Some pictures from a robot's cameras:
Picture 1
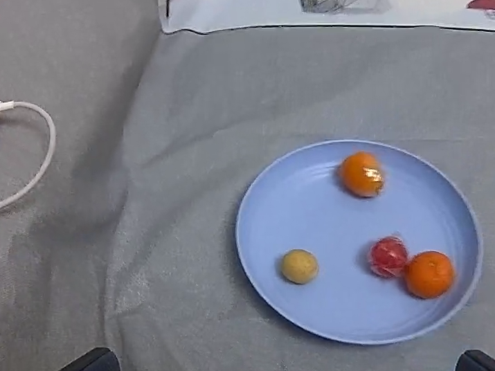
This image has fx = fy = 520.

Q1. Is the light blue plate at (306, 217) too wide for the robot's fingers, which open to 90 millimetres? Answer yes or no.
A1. yes

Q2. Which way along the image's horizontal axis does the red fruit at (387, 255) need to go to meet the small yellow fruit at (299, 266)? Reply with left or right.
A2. left

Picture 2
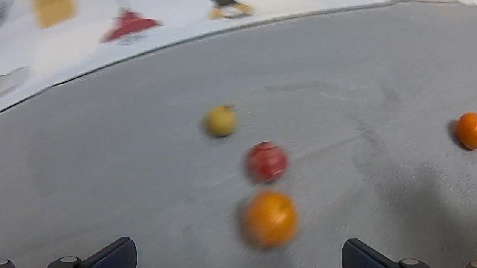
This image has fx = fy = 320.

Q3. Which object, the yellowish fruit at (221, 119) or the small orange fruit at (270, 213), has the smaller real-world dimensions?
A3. yellowish fruit

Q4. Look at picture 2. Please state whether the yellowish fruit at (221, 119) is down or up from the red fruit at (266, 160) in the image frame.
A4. up

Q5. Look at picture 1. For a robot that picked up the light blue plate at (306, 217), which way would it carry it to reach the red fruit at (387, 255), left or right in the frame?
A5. right

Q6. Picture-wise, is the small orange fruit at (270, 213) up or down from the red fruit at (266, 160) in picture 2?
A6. down

